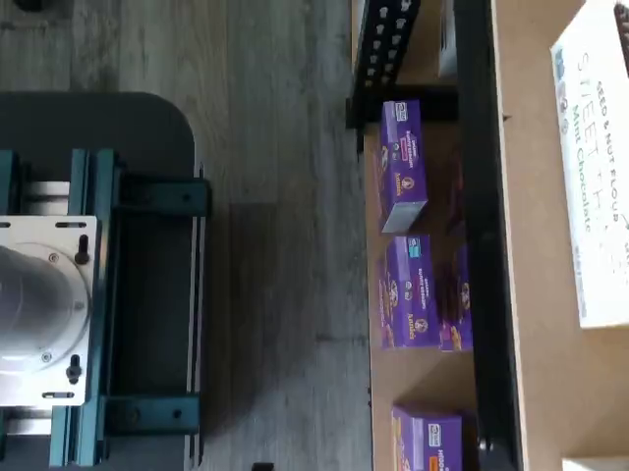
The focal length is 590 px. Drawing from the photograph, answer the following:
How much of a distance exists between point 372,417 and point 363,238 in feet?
1.014

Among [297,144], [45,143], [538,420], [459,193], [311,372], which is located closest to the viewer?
[538,420]

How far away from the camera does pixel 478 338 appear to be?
0.338 m

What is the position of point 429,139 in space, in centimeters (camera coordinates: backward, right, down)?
(-101.5, 18.3, -18.2)

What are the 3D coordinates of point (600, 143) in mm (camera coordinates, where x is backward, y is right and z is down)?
(-258, 120, -44)

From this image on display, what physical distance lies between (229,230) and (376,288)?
0.949ft

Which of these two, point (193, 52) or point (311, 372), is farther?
point (193, 52)

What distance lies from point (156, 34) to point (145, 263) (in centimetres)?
61.2

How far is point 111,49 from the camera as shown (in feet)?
3.670

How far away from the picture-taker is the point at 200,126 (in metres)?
1.089

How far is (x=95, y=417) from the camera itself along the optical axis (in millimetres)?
593

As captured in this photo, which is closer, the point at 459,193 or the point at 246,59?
the point at 459,193

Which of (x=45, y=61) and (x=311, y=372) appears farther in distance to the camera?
(x=45, y=61)

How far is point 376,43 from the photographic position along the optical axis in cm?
79.6

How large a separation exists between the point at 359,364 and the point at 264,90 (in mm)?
529

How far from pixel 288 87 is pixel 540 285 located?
0.893 meters

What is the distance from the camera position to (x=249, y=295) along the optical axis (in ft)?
3.371

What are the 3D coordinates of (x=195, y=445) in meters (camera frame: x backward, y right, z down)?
(-0.696, -0.149, 0.234)

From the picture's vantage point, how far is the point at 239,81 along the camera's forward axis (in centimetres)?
110.9

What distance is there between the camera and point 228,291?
102.7 cm

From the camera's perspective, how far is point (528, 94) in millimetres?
309

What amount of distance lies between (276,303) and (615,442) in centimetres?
78.1

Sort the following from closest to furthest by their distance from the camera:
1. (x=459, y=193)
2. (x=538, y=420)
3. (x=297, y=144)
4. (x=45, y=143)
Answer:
1. (x=538, y=420)
2. (x=45, y=143)
3. (x=459, y=193)
4. (x=297, y=144)
